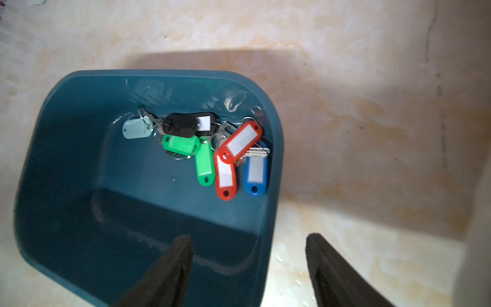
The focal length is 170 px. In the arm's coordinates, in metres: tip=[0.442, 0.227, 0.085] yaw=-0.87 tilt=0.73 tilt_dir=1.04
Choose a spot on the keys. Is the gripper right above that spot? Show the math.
Keys: pixel (207, 148)
Where the gripper would land: (269, 226)
Error right in the image ≈ -0.062 m
Error up in the image ≈ 0.069 m
Image right, in the arm's axes = (cos(yaw), sin(yaw)) = (cos(-0.87), sin(-0.87)) = (0.645, -0.764)
Image up, in the arm's axes = (-sin(yaw), cos(yaw)) = (0.764, 0.645)
Move = error right × image right + error up × image up = -0.062 × (0.645, -0.764) + 0.069 × (0.764, 0.645) = (0.013, 0.092) m
New position = tip + move = (0.442, 0.227) + (0.013, 0.092) = (0.455, 0.319) m
Length of the move = √(0.013² + 0.092²) = 0.093 m
Lined up (within 0.02 m)? 0.093 ≥ 0.02, so no
